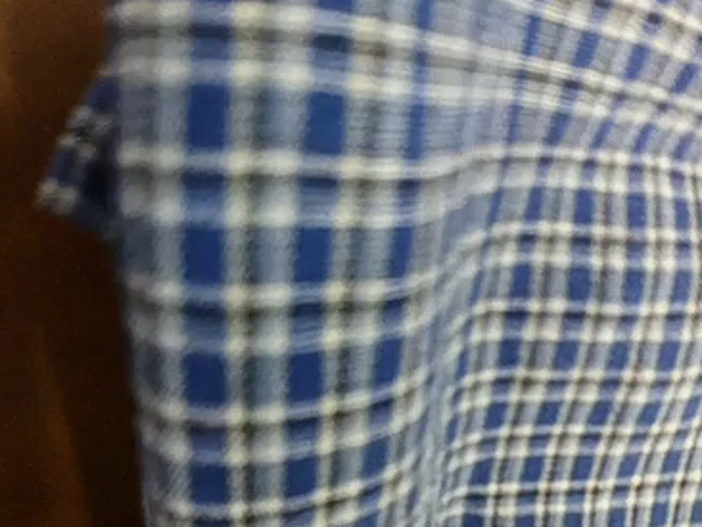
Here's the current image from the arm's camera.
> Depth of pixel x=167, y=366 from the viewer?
about 6.5 centimetres
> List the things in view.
Checked cloth, brown surface
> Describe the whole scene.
A piece of blue, white and dark plaid fabric fills most of the view, with soft folds running through it. A dark brown surface shows along the left side. The picture is somewhat blurry.
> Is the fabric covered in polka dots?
No, it has a plaid pattern.
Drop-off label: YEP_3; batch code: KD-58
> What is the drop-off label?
YEP_3
